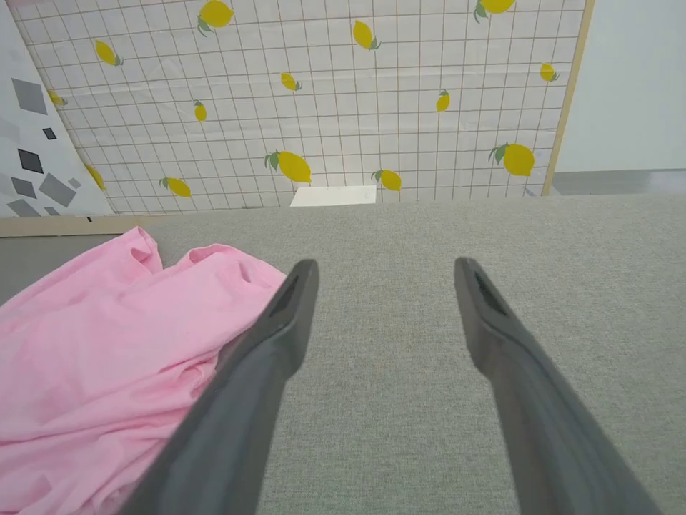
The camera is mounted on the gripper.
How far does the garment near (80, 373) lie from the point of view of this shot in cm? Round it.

22 centimetres.

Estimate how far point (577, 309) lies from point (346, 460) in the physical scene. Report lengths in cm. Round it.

20 centimetres.

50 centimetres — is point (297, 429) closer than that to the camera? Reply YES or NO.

YES.

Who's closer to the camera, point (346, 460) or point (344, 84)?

Point (346, 460).

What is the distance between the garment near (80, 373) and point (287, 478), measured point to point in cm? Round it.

14 centimetres.

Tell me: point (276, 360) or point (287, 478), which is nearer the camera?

Point (276, 360).

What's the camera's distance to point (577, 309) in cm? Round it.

26 centimetres.

